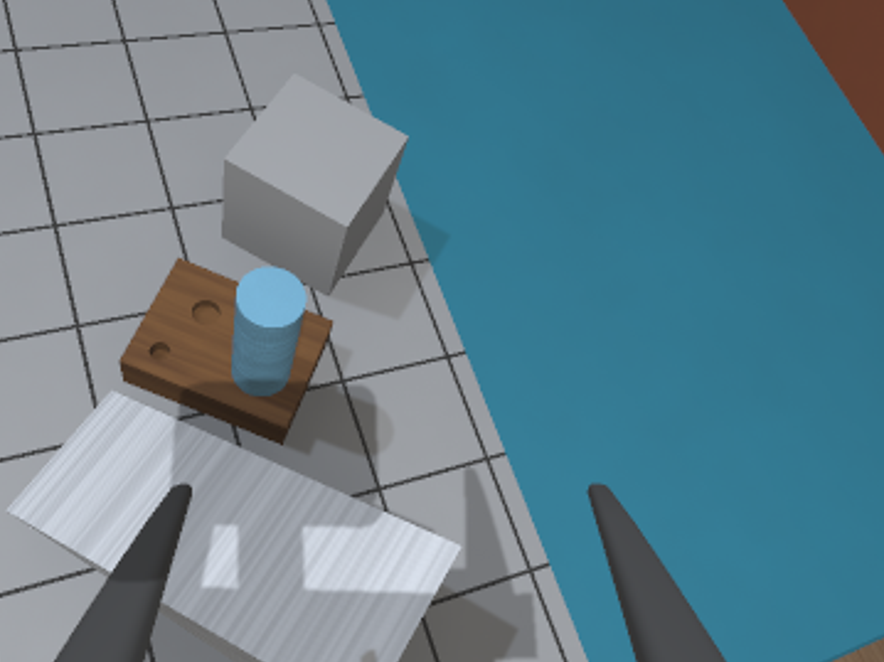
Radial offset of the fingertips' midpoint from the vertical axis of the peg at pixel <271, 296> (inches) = 3.8
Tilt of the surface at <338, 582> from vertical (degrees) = 63
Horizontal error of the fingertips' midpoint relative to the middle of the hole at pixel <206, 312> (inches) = 5.0
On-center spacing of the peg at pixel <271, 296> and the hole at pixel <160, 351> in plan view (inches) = 1.6
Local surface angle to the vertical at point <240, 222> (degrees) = 0
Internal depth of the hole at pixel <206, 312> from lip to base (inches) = 0.2
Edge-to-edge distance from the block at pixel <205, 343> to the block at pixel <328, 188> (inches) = 0.9
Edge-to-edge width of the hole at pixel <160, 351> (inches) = 0.3
